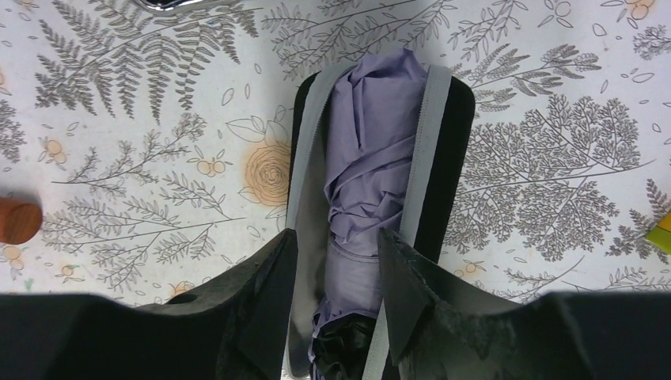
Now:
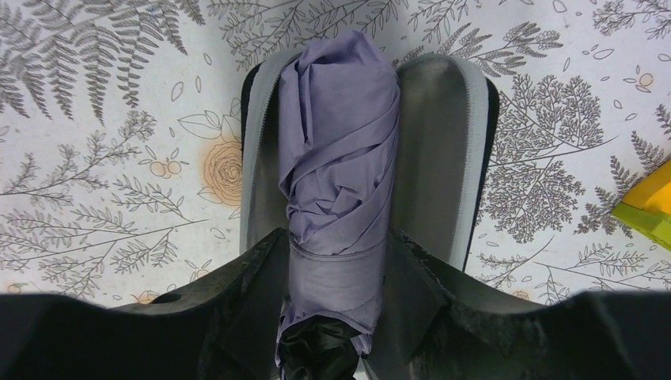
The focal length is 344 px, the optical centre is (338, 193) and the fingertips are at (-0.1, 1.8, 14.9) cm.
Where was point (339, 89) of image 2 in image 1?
[389, 101]
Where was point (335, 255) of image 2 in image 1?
[375, 256]
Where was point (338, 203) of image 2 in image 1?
[382, 207]
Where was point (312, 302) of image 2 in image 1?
[349, 301]
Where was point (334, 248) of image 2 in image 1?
[374, 249]
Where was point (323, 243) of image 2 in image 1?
[364, 244]
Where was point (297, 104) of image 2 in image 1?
[351, 113]
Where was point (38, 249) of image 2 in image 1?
[91, 235]
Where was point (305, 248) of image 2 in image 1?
[346, 249]
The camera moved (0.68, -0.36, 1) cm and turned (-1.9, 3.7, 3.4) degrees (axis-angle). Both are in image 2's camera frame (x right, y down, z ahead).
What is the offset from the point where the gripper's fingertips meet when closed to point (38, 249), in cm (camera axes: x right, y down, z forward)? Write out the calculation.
Same point in image 1: (91, 235)
Lens distortion: small
Without the rotation = (91, 235) rotated by (1.9, -3.7, -3.4) degrees = (60, 241)
Parallax in x = 60 - 38 = 22 px
Pixels from centre = 60 - 338 = -278 px
Depth = (focal length * move right - pixels from centre * move ahead) / parallax = (344 * 0.68 - (-278) * 1) / 22 = (233.92 - (-278)) / 22 = 511.92 / 22 = 23.3 cm
Right of the camera ~ -20.7 cm
Down from the camera ~ 3.8 cm
From the fingertips = (right, down, depth) - fingertips = (-20.7, 3.8, 23.3) - (-0.1, 1.8, 14.9) = (-20.6, 2.0, 8.4) cm
Would the fingertips close on that exact spot? no
